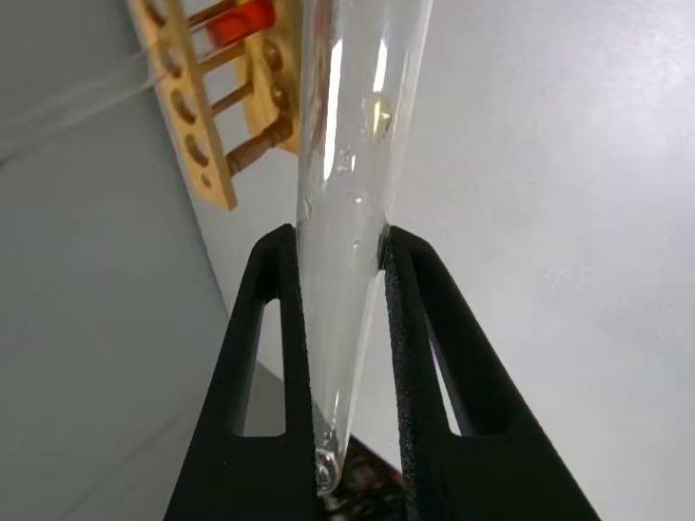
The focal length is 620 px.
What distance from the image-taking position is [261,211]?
1.819ft

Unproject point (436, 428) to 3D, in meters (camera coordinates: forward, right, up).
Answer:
(0.084, 0.012, -0.023)

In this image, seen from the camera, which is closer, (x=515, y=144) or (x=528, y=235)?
(x=515, y=144)

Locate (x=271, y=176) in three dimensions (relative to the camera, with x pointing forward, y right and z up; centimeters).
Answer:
(50.7, -6.4, 7.0)

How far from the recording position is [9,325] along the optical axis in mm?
556

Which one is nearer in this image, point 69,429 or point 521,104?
point 521,104

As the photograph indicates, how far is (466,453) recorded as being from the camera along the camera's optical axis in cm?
8.0

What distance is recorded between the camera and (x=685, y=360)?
12.71 inches

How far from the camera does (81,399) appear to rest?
0.654m

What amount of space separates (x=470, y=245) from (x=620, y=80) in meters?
0.144

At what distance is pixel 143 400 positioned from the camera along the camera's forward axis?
728 mm

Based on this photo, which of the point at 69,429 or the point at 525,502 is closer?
the point at 525,502

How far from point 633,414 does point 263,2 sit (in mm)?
324

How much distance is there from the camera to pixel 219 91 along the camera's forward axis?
48.9cm

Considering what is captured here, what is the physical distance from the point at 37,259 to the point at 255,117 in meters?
0.271

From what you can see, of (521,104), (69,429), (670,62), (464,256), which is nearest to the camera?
(670,62)

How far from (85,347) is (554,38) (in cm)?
55.0

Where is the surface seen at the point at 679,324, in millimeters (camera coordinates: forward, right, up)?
(313, 161, -31)

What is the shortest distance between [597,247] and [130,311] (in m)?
0.504

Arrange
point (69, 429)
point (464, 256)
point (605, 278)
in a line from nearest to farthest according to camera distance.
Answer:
point (605, 278) < point (464, 256) < point (69, 429)

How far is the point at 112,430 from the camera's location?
707 mm

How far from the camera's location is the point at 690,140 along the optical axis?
0.258m

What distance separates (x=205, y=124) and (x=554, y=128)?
0.608 ft
